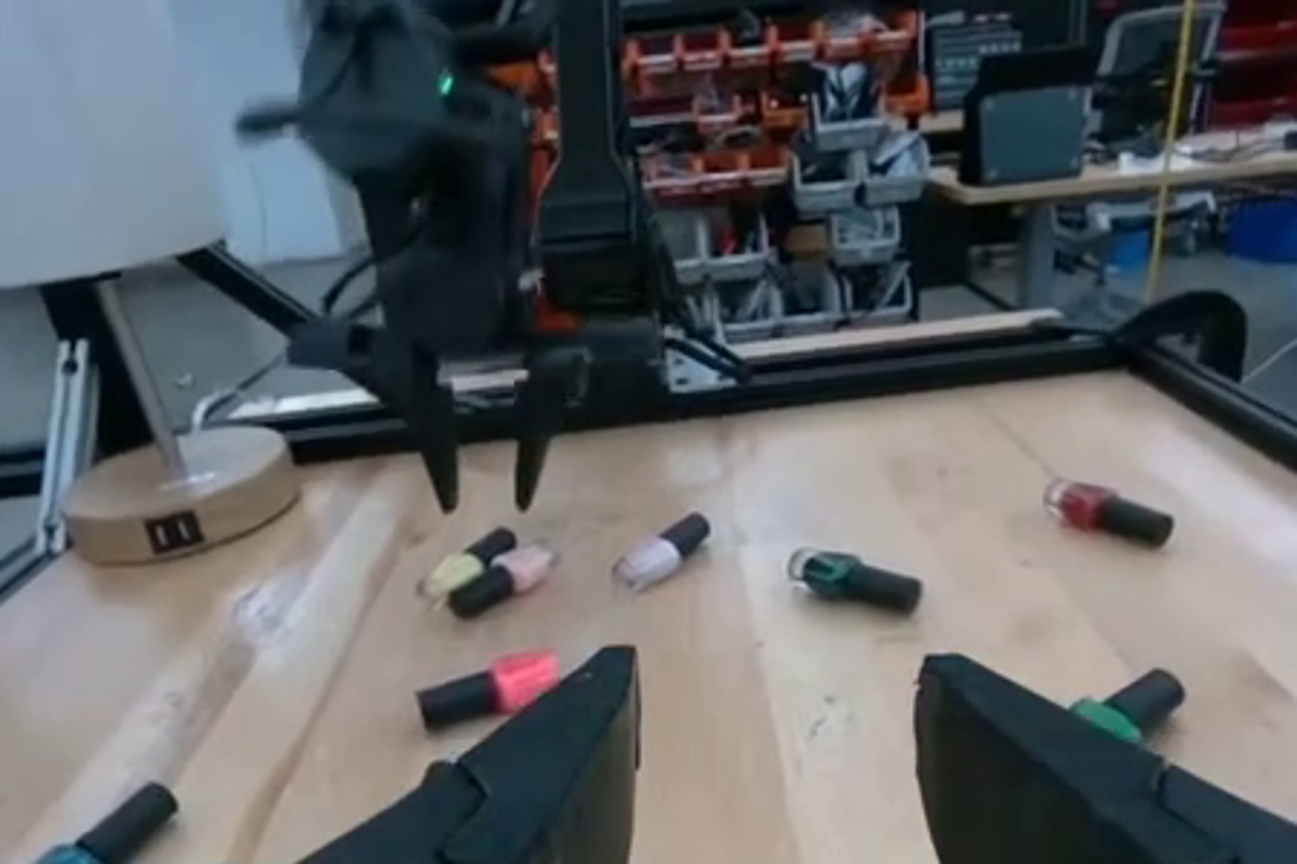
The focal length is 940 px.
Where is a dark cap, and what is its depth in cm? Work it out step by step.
Position in the image: (454, 703)
Edge pixels: (419, 712), (494, 690)
Size in pixels = sqrt((494 - 419)^2 + (712 - 690)^2) = 78 px
Physical size: about 3.0 cm
Distance = focal length * physical size / size in pixels = 940 * 3.0 / 78 = 36.2 cm
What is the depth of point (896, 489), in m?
0.54
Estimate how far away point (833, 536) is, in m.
0.49
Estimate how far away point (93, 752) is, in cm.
38.7
